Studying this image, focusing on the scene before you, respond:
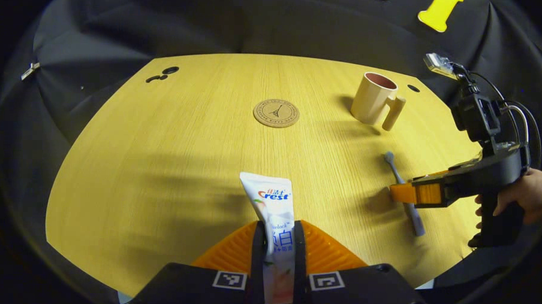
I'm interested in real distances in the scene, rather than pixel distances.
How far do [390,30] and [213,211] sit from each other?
29.74 inches

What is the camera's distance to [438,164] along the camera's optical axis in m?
0.306

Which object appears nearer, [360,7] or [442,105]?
[360,7]

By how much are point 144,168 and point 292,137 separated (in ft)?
0.855

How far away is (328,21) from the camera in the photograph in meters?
0.441

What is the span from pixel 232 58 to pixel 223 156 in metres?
0.437

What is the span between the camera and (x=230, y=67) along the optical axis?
506 mm

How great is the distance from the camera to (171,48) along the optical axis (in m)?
0.510

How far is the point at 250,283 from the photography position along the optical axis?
67 millimetres

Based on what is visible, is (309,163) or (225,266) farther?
(309,163)

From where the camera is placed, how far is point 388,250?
0.197 meters

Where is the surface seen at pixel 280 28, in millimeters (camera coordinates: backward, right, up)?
(-479, 24, 434)

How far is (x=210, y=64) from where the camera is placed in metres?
0.510

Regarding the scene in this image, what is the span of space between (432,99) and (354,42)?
0.396m

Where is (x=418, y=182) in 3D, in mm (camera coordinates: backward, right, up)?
(-183, 181, -47)

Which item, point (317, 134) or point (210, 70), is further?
point (210, 70)

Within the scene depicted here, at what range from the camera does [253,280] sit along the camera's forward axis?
71 mm
